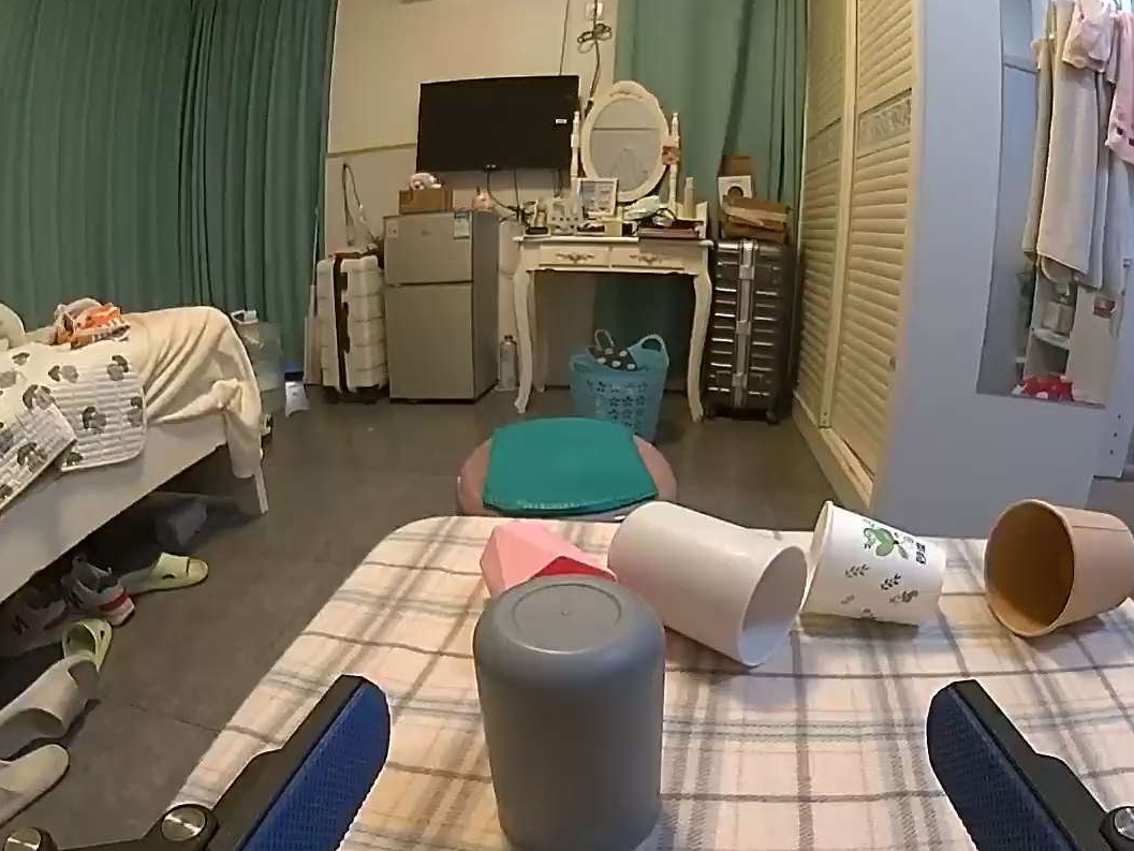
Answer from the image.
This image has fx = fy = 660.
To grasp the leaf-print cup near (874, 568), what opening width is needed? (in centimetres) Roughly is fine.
Best guess: 6 cm.
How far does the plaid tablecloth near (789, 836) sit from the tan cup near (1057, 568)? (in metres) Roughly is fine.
That's roughly 0.32 m.
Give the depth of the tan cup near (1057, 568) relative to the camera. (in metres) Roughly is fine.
The tan cup near (1057, 568) sits about 0.43 m away.
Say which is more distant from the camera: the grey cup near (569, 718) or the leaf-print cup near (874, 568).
The leaf-print cup is more distant.
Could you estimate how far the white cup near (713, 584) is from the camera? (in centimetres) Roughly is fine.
About 35 cm from the camera.
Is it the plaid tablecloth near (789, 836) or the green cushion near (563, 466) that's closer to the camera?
Pretty sure it's the plaid tablecloth.
